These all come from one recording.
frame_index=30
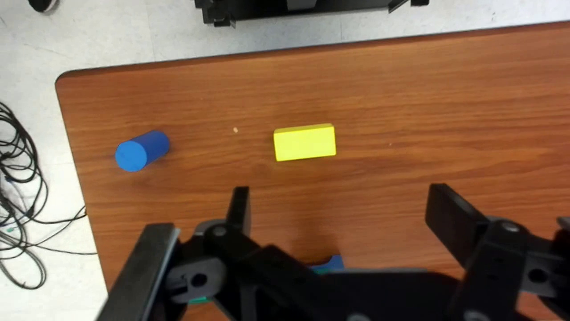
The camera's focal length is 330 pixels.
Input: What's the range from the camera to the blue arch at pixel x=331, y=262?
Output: 375 millimetres
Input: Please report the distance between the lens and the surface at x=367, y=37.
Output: 1019 millimetres
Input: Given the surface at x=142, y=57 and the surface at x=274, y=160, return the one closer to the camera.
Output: the surface at x=274, y=160
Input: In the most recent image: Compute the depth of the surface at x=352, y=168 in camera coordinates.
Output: 362 millimetres
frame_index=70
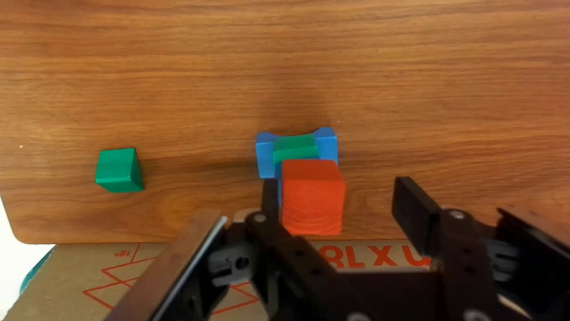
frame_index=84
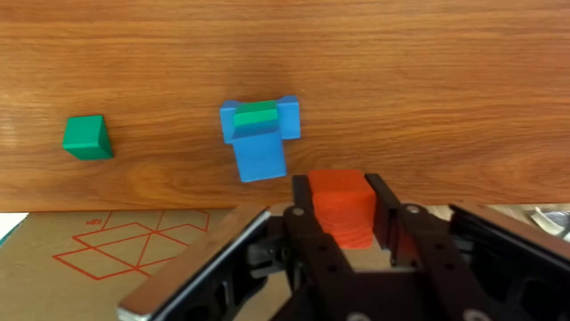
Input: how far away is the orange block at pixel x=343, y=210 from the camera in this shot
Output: 149 millimetres
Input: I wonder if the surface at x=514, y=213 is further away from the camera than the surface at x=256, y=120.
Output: yes
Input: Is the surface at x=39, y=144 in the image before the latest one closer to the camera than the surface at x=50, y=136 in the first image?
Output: yes
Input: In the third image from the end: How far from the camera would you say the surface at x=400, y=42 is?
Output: 329 millimetres
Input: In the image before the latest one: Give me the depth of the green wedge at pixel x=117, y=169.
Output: 266 millimetres
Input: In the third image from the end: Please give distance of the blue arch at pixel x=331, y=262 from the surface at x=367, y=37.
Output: 841 millimetres
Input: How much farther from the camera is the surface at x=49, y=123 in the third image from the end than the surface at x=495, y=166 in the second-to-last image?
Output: 872 millimetres
